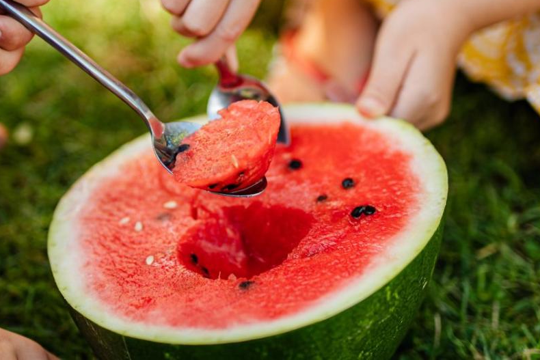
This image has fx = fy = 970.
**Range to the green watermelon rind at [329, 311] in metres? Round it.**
0.46 meters

